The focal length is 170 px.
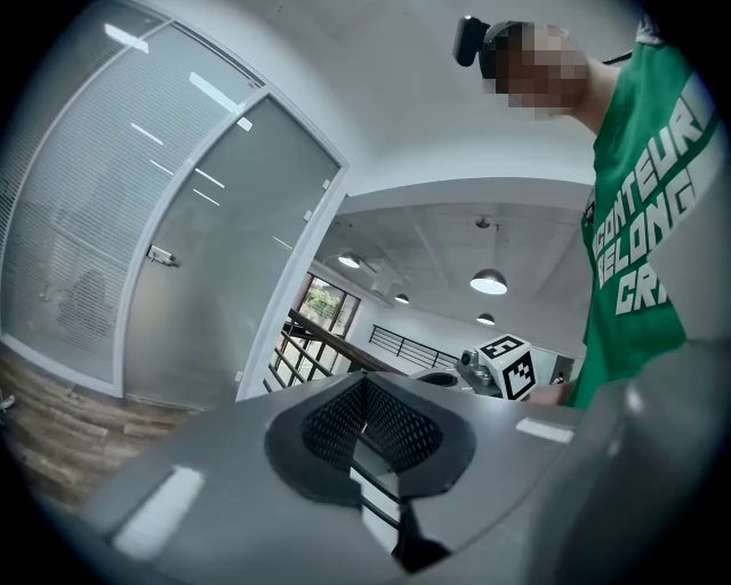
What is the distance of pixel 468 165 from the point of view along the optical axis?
0.877 m

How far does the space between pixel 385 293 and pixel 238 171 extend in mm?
4221

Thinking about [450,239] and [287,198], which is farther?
[450,239]

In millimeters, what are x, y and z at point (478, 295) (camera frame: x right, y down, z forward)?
(3933, 208, 5345)

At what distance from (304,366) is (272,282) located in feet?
18.436

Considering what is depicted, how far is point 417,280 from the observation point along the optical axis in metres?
6.081

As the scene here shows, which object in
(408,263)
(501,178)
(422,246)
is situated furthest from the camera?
(408,263)

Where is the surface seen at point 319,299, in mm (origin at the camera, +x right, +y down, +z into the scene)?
(-1537, 359, 5735)

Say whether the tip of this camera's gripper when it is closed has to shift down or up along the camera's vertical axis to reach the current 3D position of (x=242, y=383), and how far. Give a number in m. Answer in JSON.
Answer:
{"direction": "down", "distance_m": 0.673}

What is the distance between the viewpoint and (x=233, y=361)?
40.18 inches

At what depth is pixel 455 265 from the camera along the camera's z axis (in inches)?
172.91

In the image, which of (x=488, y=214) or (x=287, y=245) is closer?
(x=287, y=245)

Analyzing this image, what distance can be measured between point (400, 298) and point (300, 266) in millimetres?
5074

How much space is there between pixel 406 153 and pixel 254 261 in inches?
62.04

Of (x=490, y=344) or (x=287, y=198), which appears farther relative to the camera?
(x=287, y=198)

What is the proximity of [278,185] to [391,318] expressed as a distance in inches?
265.41

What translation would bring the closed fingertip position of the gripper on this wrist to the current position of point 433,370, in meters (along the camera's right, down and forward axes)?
(0.096, 0.069, 0.125)

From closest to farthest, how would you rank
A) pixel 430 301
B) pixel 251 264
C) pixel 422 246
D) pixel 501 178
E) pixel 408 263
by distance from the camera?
pixel 501 178, pixel 251 264, pixel 422 246, pixel 408 263, pixel 430 301

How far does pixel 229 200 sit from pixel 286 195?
0.398 meters

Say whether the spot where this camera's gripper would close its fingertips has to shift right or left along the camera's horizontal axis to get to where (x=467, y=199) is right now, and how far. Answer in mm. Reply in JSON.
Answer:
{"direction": "right", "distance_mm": 683}

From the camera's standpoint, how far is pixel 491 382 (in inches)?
6.97

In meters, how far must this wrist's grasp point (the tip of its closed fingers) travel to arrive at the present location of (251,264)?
1.218

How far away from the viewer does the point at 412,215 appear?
10.339 feet

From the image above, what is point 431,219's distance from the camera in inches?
125.68

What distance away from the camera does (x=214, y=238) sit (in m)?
0.820

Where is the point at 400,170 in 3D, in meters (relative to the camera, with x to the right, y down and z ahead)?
(0.294, -0.976, 1.238)

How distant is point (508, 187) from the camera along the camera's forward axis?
0.742 metres
